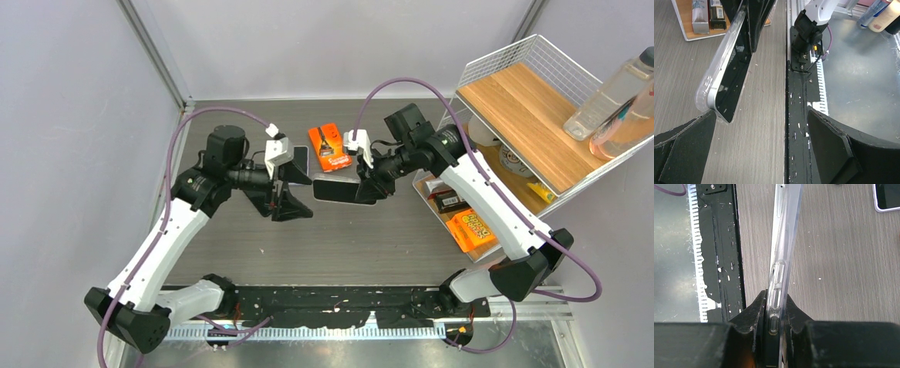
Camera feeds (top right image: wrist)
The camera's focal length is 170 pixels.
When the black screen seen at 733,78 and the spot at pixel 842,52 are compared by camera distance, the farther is the spot at pixel 842,52.
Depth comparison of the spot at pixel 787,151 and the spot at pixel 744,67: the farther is the spot at pixel 787,151.
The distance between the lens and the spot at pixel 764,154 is 42 cm.
